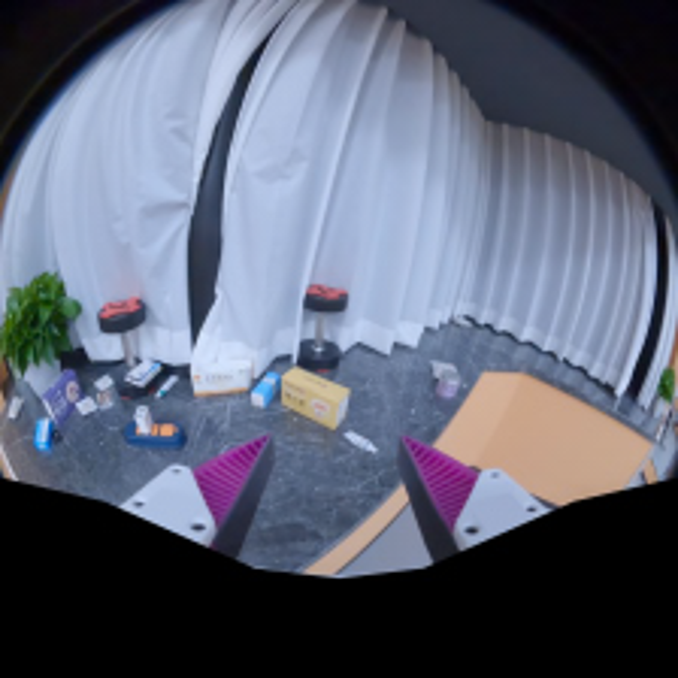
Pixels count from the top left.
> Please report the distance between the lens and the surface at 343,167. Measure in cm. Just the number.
69.6
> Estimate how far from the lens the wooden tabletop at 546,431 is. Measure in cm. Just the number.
71.9
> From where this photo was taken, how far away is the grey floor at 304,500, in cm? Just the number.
45.7
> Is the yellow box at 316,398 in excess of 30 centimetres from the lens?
Yes.
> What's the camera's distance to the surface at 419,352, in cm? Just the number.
116.7
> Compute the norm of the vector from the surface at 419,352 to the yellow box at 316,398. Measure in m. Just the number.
0.670
